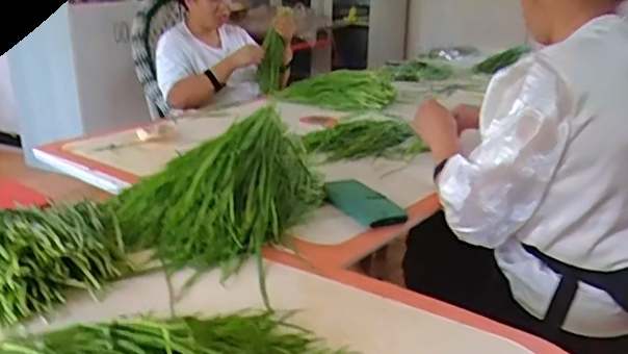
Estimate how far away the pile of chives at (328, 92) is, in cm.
156.4
